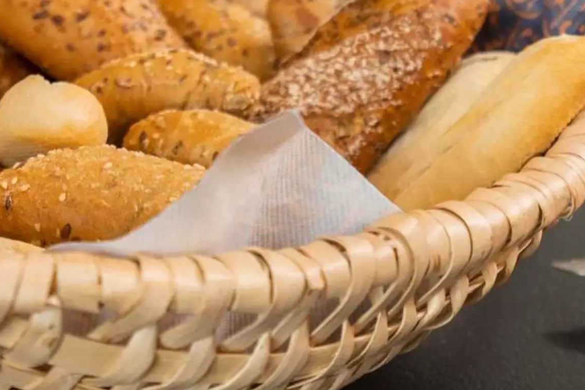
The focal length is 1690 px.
the white cloth napkin @ (263, 198) depth estimate	62.1 cm
